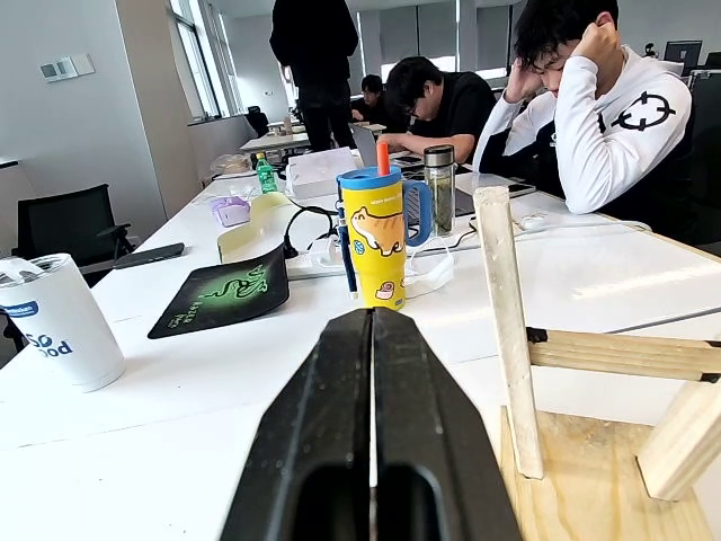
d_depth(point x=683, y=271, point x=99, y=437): 0.123m
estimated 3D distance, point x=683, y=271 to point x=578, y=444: 0.392m
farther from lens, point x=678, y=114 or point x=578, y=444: Point x=678, y=114
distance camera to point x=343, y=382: 0.065m
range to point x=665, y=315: 0.407m
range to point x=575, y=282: 0.490m
